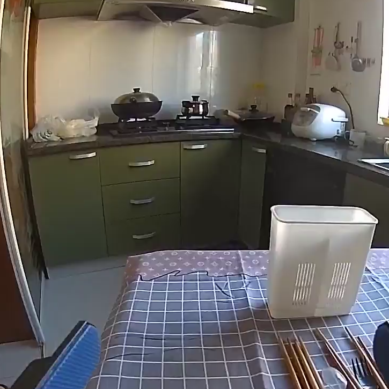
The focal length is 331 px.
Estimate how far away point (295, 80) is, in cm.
212.3
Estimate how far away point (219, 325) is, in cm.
45.8
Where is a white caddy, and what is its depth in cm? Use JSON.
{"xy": [322, 263], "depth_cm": 43.9}
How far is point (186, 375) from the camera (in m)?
0.37
